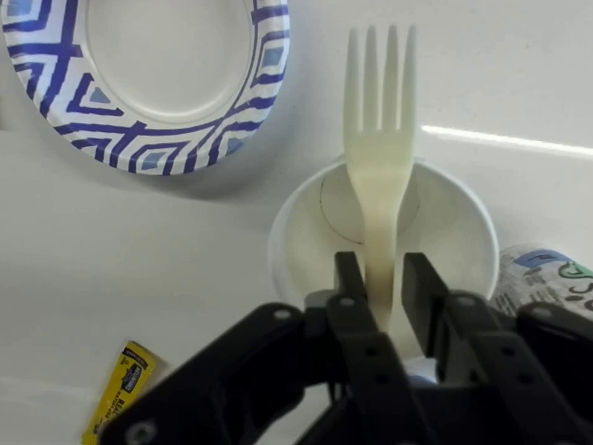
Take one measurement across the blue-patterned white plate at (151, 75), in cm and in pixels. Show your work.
Actual span ≈ 13.8 cm
Edge pixels: (24, 87), (279, 87)
Span in pixels = 279 - 24 = 255 px
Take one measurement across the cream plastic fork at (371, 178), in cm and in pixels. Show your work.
Actual span ≈ 2.0 cm
Edge pixels: (349, 178), (409, 178)
Span in pixels = 409 - 349 = 60 px
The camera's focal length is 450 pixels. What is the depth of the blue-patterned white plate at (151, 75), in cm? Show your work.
Distance = focal length · actual span / span in pixels = 450 · 13.8 / 255 = 24.4 cm
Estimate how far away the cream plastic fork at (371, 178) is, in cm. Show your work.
Distance = focal length · actual span / span in pixels = 450 · 2.0 / 60 = 15.0 cm
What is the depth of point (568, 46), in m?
0.245
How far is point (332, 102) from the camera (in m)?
0.267
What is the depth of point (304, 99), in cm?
26.8
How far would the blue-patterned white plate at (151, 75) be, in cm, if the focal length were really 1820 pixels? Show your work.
Distance = focal length · actual span / span in pixels = 1820 · 13.8 / 255 = 98.5 cm
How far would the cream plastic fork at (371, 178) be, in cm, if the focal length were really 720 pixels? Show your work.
Distance = focal length · actual span / span in pixels = 720 · 2.0 / 60 = 24.0 cm
